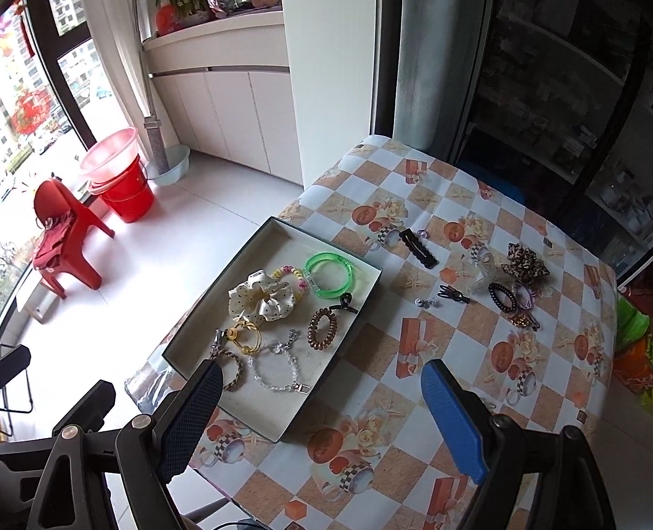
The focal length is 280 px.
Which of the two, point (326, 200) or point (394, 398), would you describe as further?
point (326, 200)

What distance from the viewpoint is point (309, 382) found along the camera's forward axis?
14.12 inches

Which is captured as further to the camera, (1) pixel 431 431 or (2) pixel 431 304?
(2) pixel 431 304

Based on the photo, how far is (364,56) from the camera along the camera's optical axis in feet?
1.703

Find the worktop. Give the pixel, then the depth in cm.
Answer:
[420, 432], 31.6 cm

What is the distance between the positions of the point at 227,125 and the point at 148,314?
94.6 centimetres

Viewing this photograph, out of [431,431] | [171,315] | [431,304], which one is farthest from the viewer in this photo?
[171,315]

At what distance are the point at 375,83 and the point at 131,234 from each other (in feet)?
4.618

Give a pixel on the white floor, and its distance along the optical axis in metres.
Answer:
[218,233], 1.242 metres

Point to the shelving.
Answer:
(580, 90)

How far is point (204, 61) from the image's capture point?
2.927 feet

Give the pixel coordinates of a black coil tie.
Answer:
(502,294)

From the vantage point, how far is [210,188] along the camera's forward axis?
4.628 ft

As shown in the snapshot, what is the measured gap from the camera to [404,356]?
0.377 meters

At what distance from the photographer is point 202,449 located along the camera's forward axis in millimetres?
305

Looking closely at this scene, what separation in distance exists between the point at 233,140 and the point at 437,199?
1101 millimetres

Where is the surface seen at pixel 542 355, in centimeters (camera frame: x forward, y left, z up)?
(35.7, -37.0, -14.3)

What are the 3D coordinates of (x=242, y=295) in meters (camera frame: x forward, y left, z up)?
(0.380, 0.117, -0.041)

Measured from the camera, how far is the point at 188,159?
1577mm

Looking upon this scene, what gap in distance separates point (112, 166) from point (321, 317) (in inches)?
52.27

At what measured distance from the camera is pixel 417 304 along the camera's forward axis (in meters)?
0.417
